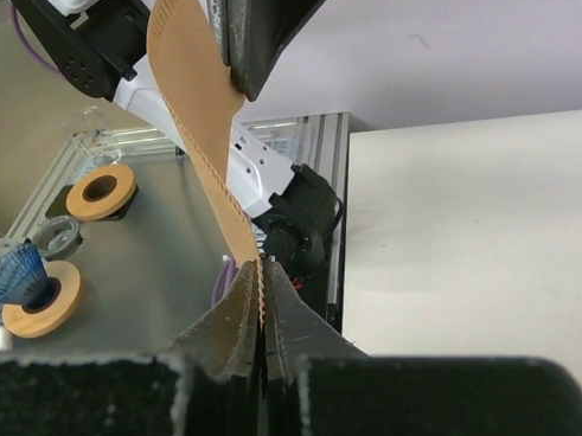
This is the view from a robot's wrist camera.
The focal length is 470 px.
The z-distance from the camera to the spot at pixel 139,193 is 78 cm.
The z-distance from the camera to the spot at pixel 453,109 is 77 cm.
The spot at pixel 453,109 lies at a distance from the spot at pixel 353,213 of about 27 cm.
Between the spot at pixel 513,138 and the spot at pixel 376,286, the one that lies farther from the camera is the spot at pixel 513,138.
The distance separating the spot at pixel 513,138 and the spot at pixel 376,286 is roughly 31 cm.
